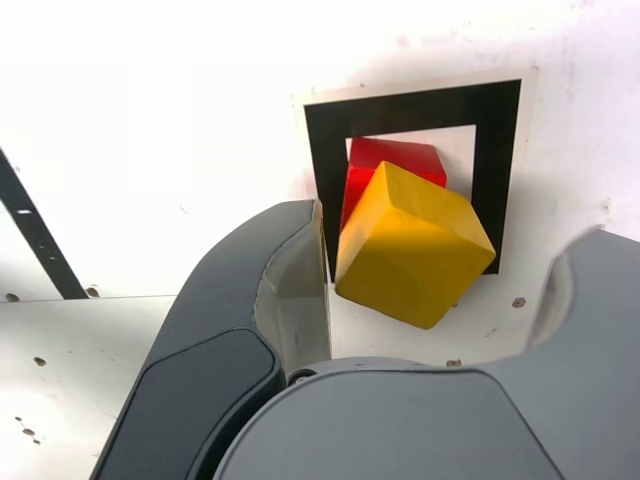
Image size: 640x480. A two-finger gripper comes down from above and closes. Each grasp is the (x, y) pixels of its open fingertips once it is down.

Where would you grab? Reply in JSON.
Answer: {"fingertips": [[303, 204], [470, 289]]}

